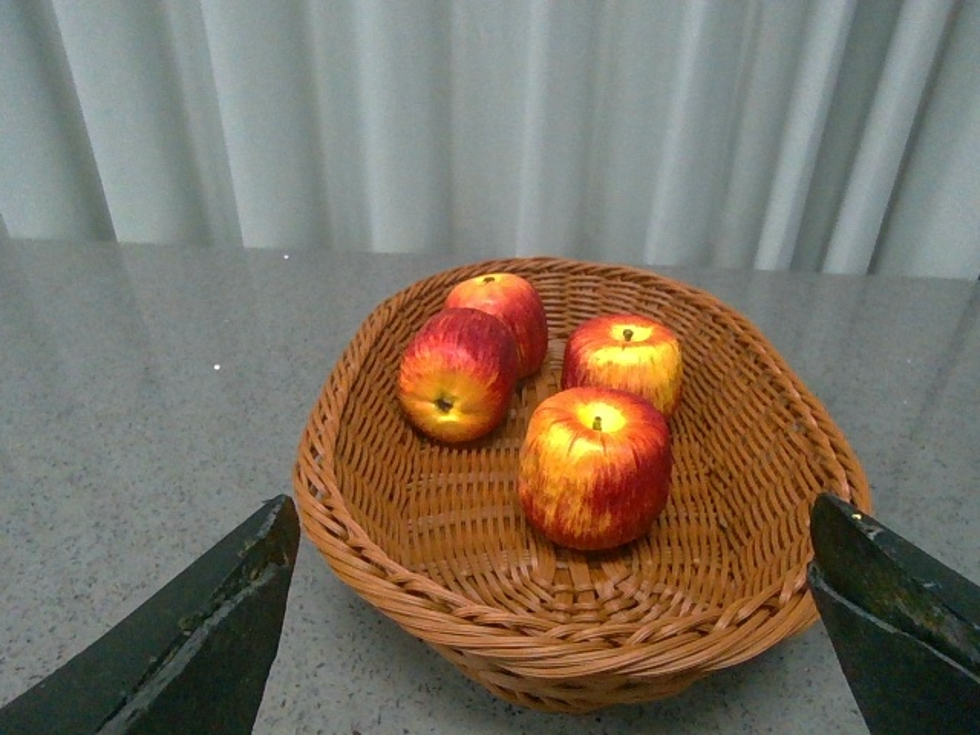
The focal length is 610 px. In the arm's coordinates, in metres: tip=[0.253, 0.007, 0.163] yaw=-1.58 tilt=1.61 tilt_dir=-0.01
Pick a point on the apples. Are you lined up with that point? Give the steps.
Apples: at (596, 467)
Spot straight below the gripper: below the picture
Offset right in the picture: about 0.036 m
Offset up in the picture: about 0.121 m
Picture right, in the arm's axes = (cos(yaw), sin(yaw)) = (cos(-1.58), sin(-1.58)) = (-0.009, -1.000)
Picture up, in the arm's axes = (-sin(yaw), cos(yaw)) = (1.000, -0.009)
Move = offset right * picture right + offset up * picture up = 0.036 * (-0.009, -1.000) + 0.121 * (1.000, -0.009) = (0.121, -0.037) m
Target = tip + move = (0.253, 0.007) + (0.121, -0.037) = (0.374, -0.030) m
Distance to move = sqrt(0.121^2 + (-0.037)^2) = 0.127 m
Lined up (within 0.02 m)? 0.127 >= 0.02, so no
